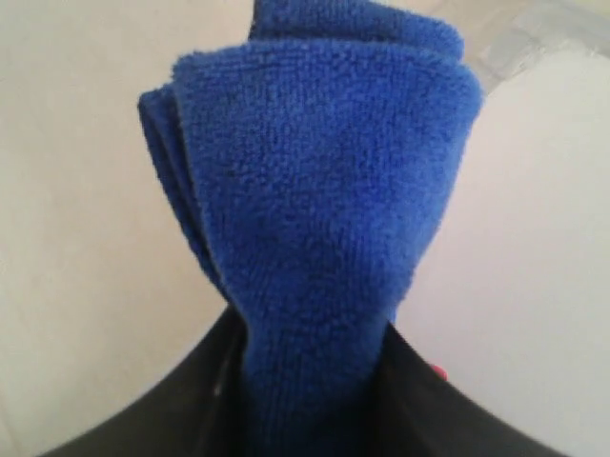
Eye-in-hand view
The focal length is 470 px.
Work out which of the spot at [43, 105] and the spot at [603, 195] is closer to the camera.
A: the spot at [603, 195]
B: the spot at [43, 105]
A
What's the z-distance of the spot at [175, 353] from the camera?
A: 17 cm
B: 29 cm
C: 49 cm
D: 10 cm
A
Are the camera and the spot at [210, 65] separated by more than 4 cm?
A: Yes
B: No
A
